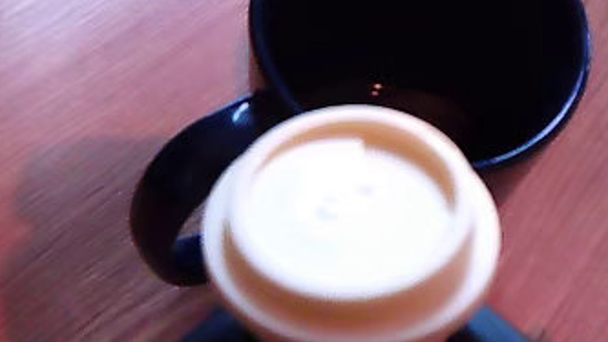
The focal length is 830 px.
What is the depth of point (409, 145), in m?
0.097
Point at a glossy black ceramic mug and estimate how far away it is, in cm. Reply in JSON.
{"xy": [411, 0], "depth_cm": 24.6}
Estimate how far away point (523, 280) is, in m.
0.264
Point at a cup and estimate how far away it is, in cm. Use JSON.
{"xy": [351, 229], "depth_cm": 9.0}
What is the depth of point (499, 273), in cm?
26.5
